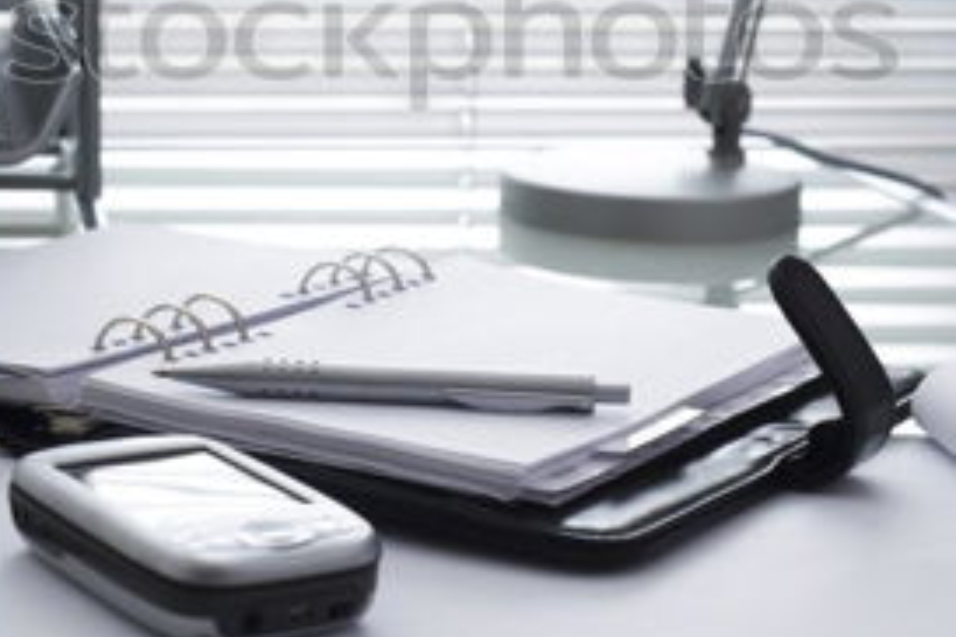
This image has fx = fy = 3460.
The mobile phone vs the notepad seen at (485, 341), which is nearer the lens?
the mobile phone
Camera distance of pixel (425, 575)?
95.2 centimetres
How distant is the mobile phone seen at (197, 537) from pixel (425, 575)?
8.0 centimetres
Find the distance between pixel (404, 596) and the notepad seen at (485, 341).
17.2 centimetres
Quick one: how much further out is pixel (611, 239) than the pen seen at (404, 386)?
44.3 centimetres
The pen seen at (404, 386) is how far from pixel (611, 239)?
45.2 centimetres
